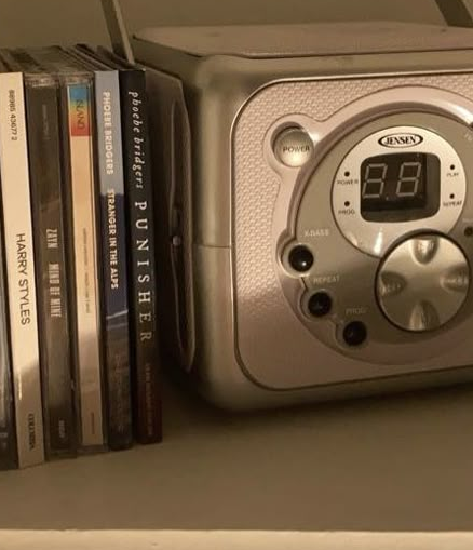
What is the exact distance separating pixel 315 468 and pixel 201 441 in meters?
0.06

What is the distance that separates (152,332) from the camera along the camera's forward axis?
50cm

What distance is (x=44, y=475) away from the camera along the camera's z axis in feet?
1.57

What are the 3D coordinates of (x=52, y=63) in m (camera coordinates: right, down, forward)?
(-0.08, -0.10, 0.50)

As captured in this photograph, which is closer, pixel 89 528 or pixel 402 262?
pixel 89 528

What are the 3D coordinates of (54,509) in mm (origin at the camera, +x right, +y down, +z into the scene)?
(-72, 93, 443)

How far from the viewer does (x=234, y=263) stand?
50 centimetres

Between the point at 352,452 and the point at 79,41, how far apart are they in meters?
0.42

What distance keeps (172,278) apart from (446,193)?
136 mm

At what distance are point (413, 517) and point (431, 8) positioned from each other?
0.48 m

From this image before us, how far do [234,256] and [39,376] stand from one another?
0.33 feet

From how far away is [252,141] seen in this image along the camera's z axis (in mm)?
485

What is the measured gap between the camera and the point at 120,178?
0.48 metres

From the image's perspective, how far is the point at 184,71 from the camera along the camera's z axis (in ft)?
1.63

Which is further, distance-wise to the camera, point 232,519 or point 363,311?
point 363,311

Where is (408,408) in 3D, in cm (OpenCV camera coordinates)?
(9, 7, 54)

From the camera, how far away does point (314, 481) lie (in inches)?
18.4

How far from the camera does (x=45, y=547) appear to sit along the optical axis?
1.39ft

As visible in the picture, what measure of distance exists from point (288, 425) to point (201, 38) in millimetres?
196

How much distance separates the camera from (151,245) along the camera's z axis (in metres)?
0.49
